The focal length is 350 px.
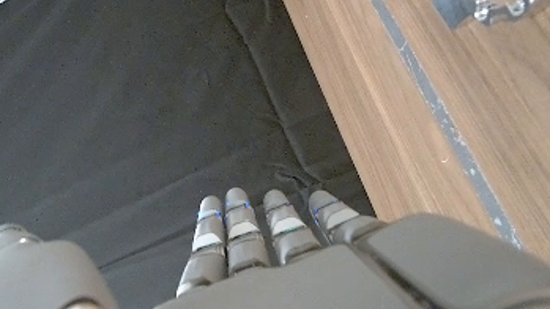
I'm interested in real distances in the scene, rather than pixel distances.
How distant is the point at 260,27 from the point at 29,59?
21.66 inches

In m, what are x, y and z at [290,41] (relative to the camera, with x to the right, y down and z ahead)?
(0.021, -0.189, 0.681)

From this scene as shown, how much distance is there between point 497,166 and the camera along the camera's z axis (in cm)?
28.0

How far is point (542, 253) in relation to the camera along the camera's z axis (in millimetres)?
264

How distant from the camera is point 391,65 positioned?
14.80 inches

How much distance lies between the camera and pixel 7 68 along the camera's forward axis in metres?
0.74

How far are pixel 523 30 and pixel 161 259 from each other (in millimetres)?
502

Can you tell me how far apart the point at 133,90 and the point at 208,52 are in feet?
0.55

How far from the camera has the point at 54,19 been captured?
0.78m

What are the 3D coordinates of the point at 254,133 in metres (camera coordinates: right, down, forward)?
(-0.041, -0.033, 0.620)

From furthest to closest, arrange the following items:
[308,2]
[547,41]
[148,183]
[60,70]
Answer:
[60,70] > [148,183] > [308,2] > [547,41]

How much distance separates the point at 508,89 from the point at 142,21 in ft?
2.27

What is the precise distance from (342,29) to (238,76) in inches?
9.81

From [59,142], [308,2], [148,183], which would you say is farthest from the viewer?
[59,142]

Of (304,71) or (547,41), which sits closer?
(547,41)

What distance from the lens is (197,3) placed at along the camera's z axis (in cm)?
74.1

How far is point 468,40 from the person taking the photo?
26.9 centimetres

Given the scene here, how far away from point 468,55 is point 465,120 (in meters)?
0.05

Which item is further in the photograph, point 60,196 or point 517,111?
point 60,196

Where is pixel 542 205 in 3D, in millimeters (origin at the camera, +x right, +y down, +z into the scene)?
(156, 30, 252)

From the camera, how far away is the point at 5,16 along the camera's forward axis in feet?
2.65

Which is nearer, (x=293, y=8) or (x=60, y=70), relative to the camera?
(x=293, y=8)

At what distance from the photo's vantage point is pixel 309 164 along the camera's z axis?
592mm
